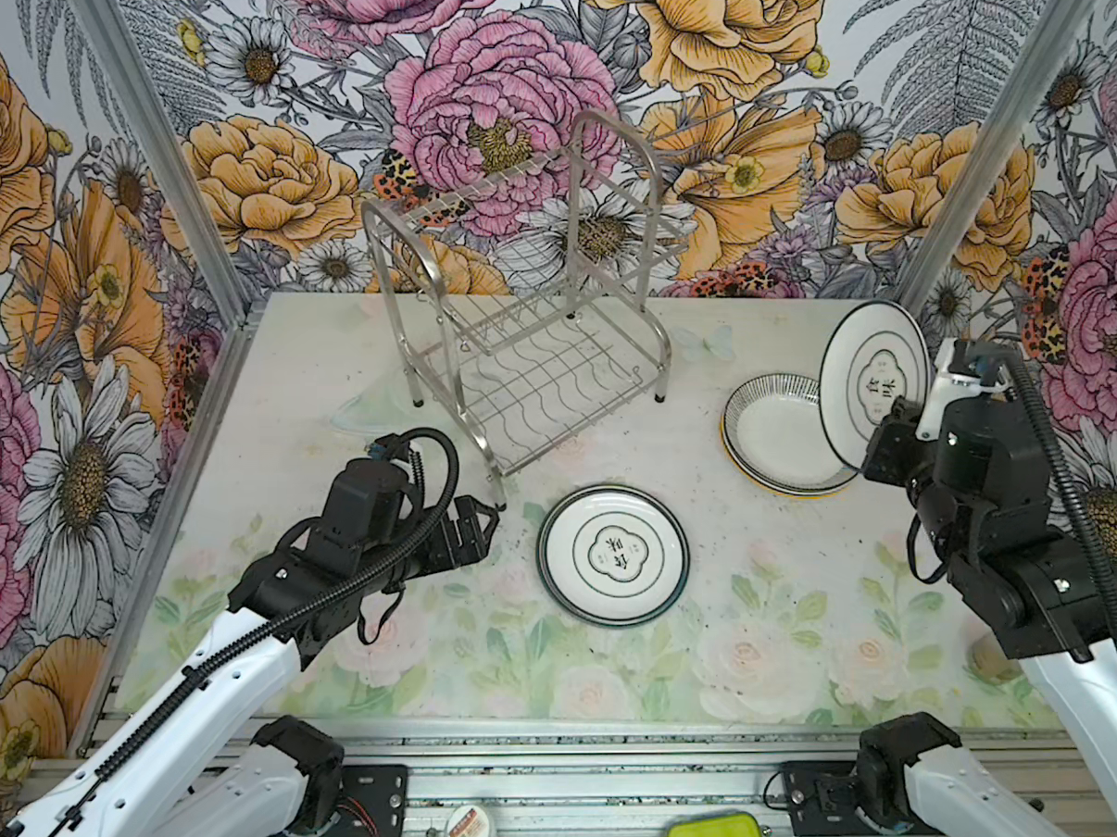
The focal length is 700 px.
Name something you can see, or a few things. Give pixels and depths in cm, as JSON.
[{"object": "silver wire dish rack", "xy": [536, 331], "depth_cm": 76.6}]
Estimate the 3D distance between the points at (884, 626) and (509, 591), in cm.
47.4
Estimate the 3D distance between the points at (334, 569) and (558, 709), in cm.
37.3
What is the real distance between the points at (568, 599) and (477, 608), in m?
0.12
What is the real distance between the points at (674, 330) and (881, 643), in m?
0.57
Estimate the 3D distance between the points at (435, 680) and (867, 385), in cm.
60.0
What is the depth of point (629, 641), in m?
0.87
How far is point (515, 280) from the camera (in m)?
1.24
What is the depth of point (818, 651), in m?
0.87
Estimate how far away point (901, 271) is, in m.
1.24
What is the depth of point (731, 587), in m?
0.92
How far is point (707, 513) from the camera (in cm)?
98.6
